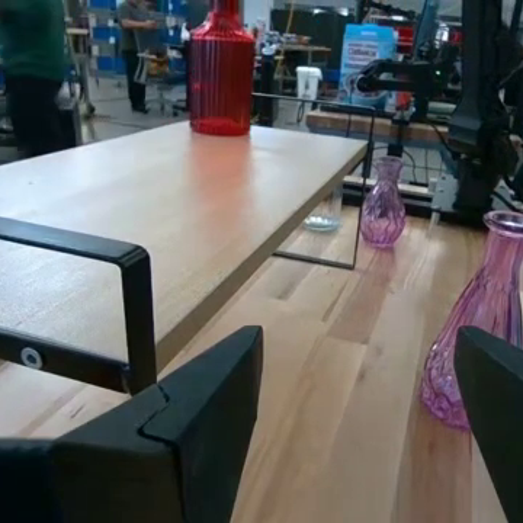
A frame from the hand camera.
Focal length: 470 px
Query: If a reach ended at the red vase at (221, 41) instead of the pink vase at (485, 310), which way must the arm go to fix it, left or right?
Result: right
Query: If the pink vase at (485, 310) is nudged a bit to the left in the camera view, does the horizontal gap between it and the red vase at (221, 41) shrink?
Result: yes
